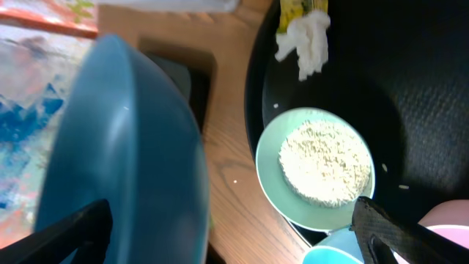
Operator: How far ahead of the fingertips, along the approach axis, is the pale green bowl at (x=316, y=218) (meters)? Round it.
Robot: 0.11 m
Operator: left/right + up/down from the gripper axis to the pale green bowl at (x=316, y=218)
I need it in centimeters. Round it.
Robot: right: 9 cm, down: 11 cm
